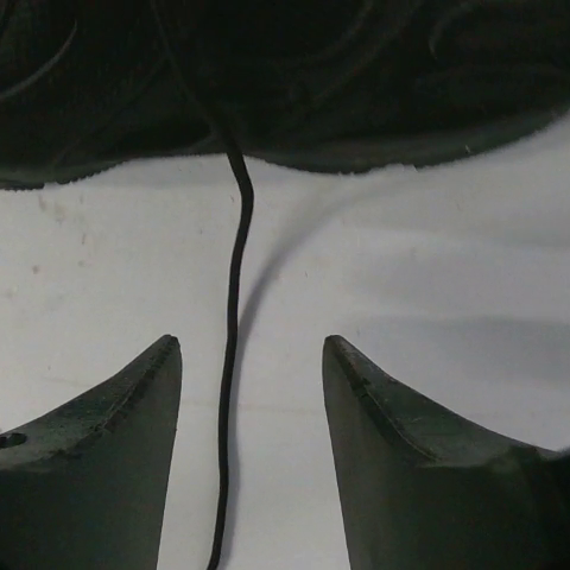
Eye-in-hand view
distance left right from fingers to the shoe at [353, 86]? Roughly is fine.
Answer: 24mm right.
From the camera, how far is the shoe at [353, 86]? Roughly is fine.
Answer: 117mm.
